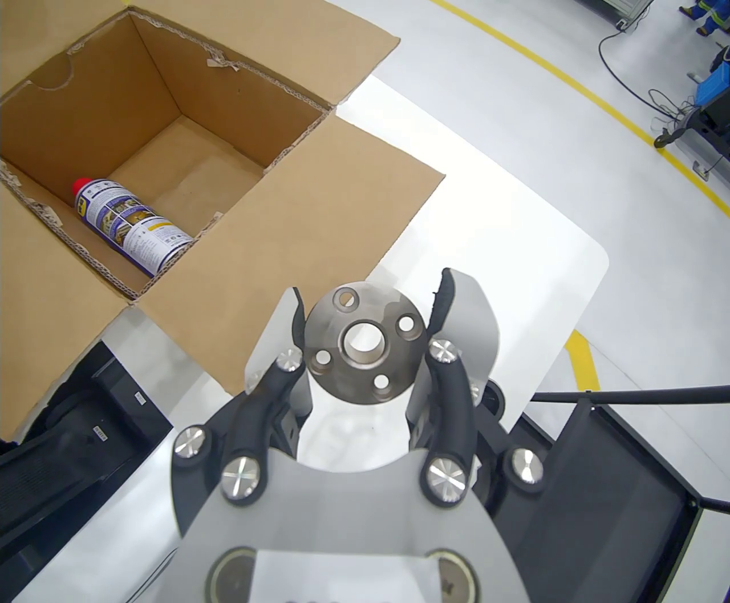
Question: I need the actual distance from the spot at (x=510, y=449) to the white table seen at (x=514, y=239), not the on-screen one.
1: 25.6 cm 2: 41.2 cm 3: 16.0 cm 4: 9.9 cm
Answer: 2

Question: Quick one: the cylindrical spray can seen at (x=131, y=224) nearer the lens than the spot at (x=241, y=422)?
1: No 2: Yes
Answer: 1

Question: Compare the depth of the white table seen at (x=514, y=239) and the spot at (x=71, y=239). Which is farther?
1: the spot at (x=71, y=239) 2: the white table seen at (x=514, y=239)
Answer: 2

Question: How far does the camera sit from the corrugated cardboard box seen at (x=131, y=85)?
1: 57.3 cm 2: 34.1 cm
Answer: 2

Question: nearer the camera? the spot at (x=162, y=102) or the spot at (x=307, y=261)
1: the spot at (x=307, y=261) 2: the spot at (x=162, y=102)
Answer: 1

